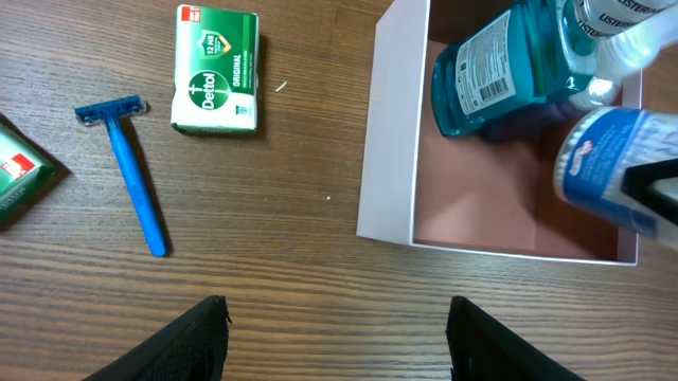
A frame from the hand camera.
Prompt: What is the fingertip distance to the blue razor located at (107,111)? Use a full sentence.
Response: The separation between the fingertips and the blue razor located at (107,111) measures 225 mm.

